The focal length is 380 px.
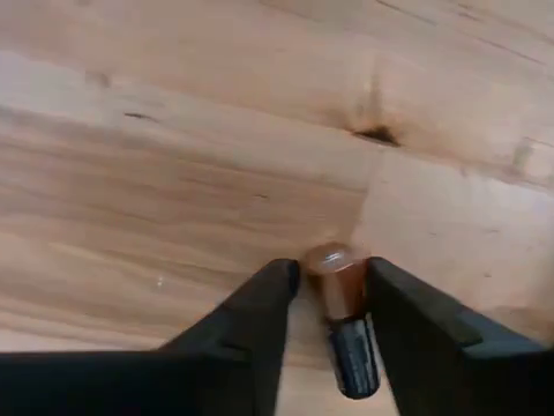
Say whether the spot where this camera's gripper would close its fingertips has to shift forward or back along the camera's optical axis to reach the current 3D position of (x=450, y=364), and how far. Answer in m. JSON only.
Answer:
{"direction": "back", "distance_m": 0.050}

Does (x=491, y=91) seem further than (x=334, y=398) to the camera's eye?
No

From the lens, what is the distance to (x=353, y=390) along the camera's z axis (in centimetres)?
10.8

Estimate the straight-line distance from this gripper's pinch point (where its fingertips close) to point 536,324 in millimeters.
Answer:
76

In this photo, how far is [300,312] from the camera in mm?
111

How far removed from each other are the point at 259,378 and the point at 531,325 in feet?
0.352

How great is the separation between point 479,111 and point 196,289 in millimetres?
89

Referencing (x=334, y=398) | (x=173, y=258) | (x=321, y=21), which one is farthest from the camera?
(x=334, y=398)

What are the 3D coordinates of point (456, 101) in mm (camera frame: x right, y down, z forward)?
(45, -27, 91)

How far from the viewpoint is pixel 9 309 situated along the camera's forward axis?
10.5cm

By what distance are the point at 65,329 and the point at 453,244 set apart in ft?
0.377

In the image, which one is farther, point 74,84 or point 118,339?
point 118,339

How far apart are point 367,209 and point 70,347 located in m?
0.095

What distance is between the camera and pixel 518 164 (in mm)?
99

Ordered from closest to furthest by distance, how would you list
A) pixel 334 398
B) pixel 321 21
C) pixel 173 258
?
pixel 321 21 → pixel 173 258 → pixel 334 398

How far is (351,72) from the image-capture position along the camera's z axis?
8.7 cm

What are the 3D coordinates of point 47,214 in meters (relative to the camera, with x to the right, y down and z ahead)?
(-0.057, 0.002, 0.095)

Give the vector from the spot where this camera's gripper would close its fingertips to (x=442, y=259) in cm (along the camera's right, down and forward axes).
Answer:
(3.3, -0.4, 0.1)

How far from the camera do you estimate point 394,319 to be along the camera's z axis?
0.081 metres

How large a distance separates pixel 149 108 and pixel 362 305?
0.076 m

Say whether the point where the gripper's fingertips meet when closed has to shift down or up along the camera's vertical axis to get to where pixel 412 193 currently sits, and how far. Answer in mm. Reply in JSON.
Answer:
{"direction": "up", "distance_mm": 23}

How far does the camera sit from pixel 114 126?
8.8cm

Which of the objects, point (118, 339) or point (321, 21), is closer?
point (321, 21)

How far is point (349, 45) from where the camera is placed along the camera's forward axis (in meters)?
0.085

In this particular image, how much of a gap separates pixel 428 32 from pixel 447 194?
4.2 centimetres

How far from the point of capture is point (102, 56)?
82mm

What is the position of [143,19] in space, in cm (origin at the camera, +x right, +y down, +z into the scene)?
(-2.8, -4.0, 8.0)
